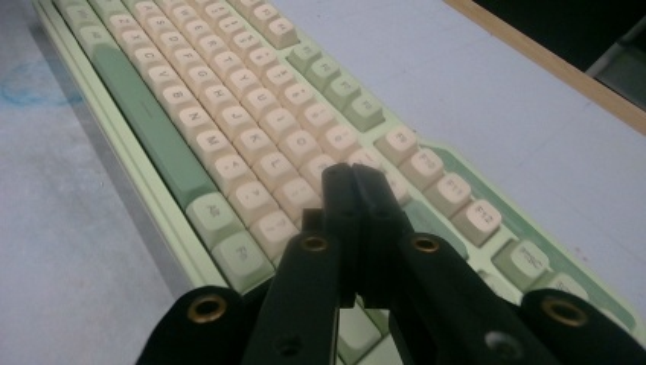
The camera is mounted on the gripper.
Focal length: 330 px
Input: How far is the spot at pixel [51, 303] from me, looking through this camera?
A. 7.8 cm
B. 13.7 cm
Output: B. 13.7 cm
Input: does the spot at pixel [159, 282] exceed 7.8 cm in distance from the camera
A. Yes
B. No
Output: A. Yes
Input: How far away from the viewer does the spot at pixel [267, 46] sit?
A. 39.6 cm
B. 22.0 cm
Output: B. 22.0 cm
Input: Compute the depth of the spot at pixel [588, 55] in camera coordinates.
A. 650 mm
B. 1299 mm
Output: B. 1299 mm
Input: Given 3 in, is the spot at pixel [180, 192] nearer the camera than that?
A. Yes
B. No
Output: B. No
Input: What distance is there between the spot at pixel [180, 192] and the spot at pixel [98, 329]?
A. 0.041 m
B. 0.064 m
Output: B. 0.064 m
